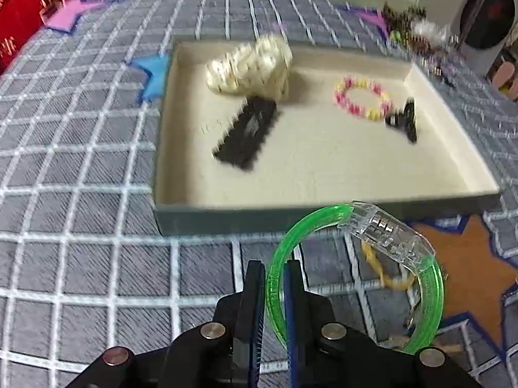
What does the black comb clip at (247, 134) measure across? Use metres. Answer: That'd be about 0.031 m.
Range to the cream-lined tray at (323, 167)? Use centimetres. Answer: 25.0 cm, roughly.
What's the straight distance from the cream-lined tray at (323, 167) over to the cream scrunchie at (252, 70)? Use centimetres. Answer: About 9.9 cm, straight-line.
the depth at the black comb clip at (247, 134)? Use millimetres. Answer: It's about 248 mm away.
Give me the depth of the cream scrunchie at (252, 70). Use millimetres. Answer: About 247 mm.
